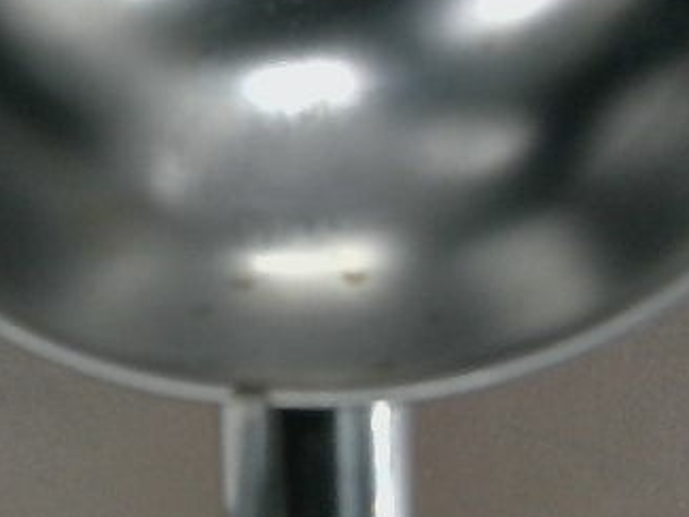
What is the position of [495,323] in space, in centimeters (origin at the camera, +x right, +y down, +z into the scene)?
(1.3, 0.6, 8.9)

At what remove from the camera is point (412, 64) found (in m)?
0.097

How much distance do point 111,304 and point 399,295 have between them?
1.02 inches

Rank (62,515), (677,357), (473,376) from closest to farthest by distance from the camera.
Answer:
(473,376), (677,357), (62,515)

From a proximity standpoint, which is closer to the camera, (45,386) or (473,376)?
(473,376)

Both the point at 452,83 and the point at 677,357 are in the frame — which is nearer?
the point at 452,83

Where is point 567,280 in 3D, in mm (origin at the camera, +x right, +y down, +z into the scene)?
(19, 2, 90)

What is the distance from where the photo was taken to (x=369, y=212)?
9.4 centimetres

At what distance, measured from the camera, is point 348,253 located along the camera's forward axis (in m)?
0.092

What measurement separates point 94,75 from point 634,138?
2.02 inches

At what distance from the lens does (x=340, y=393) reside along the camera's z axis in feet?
0.278

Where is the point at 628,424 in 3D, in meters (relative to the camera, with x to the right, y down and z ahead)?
(0.061, 0.036, 0.228)

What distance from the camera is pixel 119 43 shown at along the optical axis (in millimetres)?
95

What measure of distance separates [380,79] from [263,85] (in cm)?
1.2

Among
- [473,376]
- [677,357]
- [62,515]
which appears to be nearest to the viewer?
[473,376]

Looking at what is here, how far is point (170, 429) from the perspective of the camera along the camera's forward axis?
0.775 feet

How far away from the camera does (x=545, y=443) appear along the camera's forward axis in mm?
232

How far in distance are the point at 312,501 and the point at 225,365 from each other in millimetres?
16

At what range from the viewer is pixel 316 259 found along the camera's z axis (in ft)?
0.301

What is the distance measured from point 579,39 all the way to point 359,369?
0.126 feet

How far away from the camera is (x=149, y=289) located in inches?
3.49

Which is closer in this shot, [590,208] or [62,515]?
[590,208]
